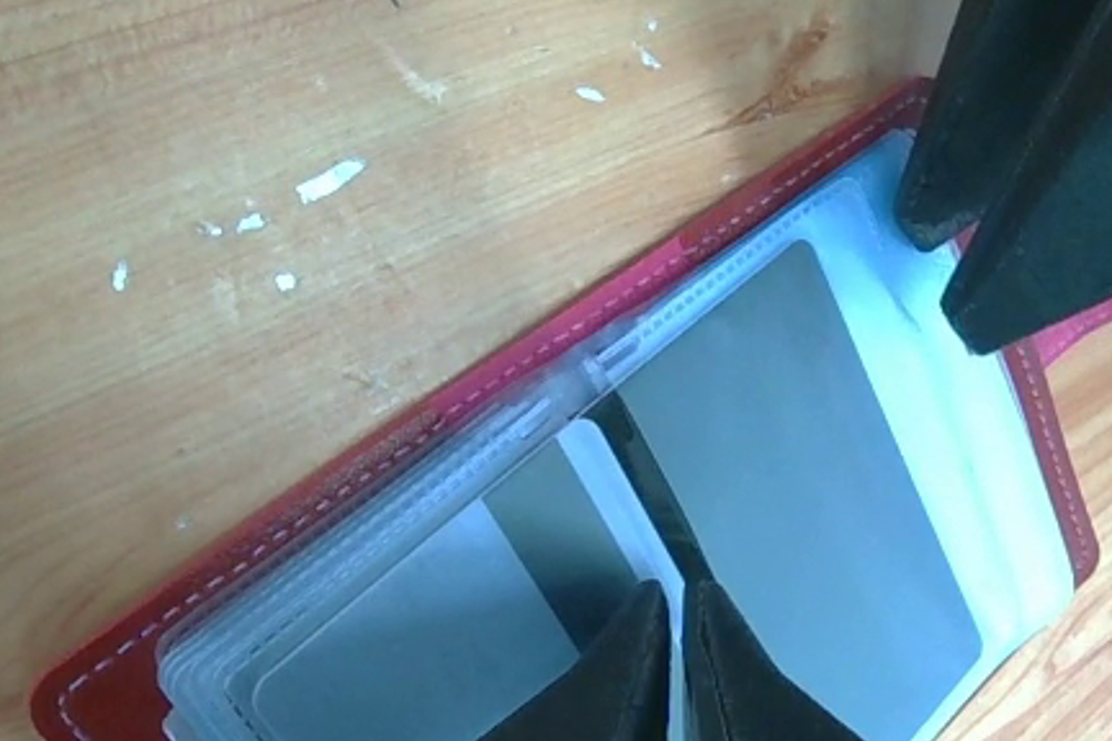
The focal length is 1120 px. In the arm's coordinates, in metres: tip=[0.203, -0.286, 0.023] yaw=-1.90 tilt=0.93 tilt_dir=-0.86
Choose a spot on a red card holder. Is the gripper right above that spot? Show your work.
Red card holder: pixel (96, 698)
Where the gripper would land: (603, 581)
Gap right in the picture ≈ -0.068 m
Gap up in the picture ≈ -0.006 m
Picture right, in the arm's axes = (cos(yaw), sin(yaw)) = (cos(-1.90), sin(-1.90)) = (-0.323, -0.946)
Picture up, in the arm's axes = (-sin(yaw), cos(yaw)) = (0.946, -0.323)
Move = gap right * picture right + gap up * picture up = -0.068 * (-0.323, -0.946) + (-0.006) * (0.946, -0.323) = (0.016, 0.066) m
Target = tip + move = (0.203, -0.286) + (0.016, 0.066) = (0.219, -0.220) m
Distance to move = sqrt(0.016^2 + 0.066^2) = 0.068 m
Lined up (within 0.02 m)? 0.068 >= 0.02, so no
